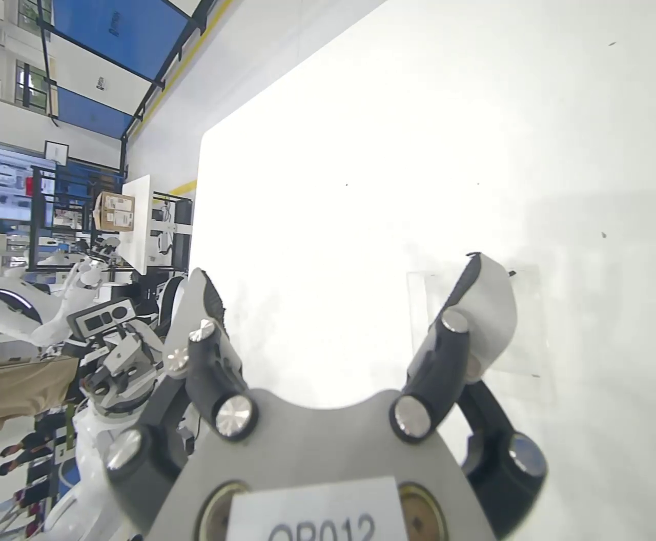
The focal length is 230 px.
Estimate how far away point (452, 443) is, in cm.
21.9
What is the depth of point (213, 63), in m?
2.027
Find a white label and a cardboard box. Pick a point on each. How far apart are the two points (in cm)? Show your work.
White label: at (354, 510), depth: about 4.2 cm
Cardboard box: at (115, 209), depth: about 143.2 cm
Offset across the image: about 142.4 cm
Depth offset = 143.2 - 4.2 = 139.0 cm
Straight-line distance = sqrt(offset across the image^2 + depth offset^2) = sqrt(142.4^2 + 139.0^2) = 199.0 cm
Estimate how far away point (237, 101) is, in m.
1.789
